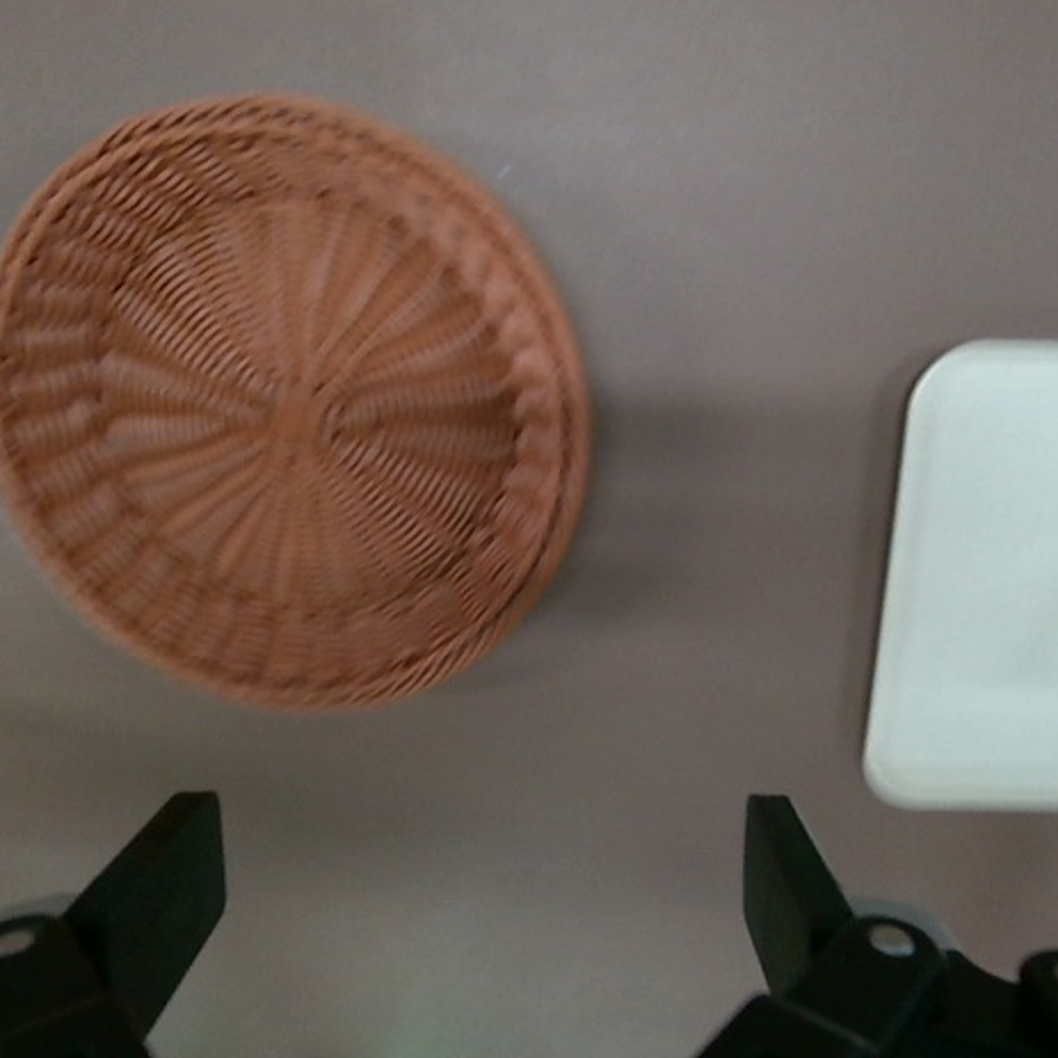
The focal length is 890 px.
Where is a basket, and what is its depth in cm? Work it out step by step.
Location: (275, 398)
Edge pixels: (172, 670), (393, 133)
Span in the image = sqrt((393 - 172)^2 + (670 - 133)^2) = 581 px
True span ≈ 28.6 cm
Depth = focal length * true span / span in the image = 890 * 28.6 / 581 = 43.8 cm
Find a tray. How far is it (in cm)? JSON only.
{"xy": [1008, 602], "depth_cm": 48.7}
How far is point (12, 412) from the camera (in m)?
0.425
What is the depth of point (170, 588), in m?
0.476
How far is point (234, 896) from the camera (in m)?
0.567
